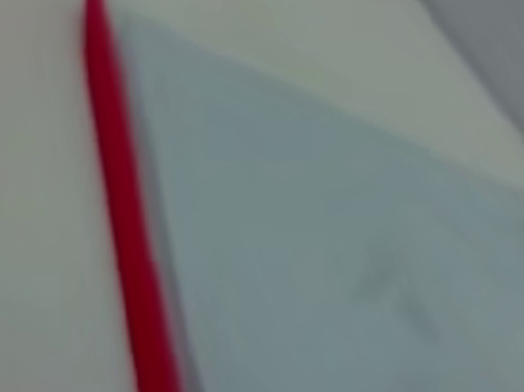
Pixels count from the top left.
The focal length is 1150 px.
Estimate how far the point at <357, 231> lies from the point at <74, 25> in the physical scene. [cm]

Best guess: 11.3 centimetres.

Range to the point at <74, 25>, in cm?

The depth is 36.9 centimetres.

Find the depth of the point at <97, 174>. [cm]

Estimated at 32.1 centimetres.

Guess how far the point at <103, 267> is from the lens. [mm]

Depth: 297 millimetres.

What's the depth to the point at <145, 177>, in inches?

13.0 inches, roughly.

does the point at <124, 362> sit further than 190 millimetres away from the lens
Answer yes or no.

Yes

